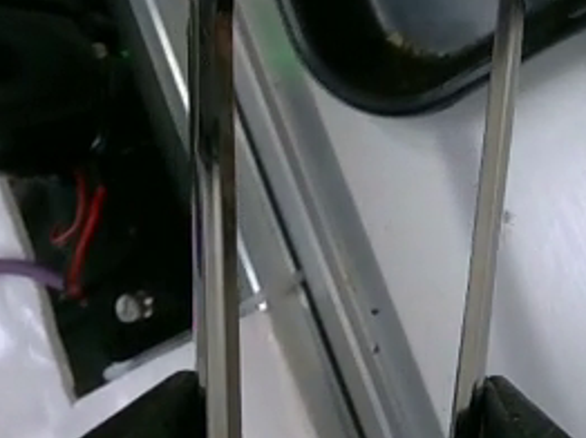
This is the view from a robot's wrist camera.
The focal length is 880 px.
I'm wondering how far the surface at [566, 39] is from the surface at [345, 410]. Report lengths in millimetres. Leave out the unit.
144

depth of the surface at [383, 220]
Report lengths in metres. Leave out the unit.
0.261

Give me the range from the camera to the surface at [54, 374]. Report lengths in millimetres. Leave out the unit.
381

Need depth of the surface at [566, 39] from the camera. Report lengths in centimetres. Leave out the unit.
20.1

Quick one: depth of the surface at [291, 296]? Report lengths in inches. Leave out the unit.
11.7

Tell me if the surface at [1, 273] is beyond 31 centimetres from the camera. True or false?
True.

